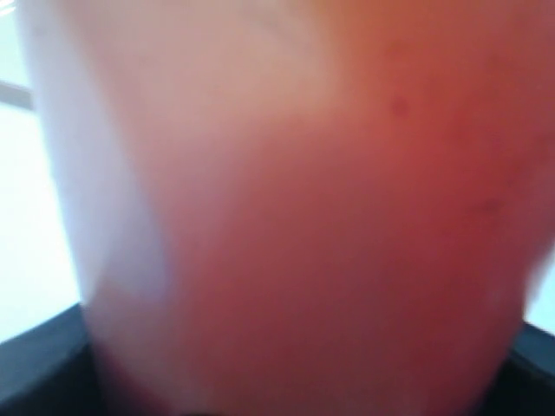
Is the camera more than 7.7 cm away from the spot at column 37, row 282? Yep
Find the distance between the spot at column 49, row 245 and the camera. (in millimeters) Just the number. 178
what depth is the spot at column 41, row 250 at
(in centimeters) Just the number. 17.6
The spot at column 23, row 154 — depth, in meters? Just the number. 0.217
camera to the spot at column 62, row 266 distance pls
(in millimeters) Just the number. 171
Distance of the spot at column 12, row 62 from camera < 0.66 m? Yep
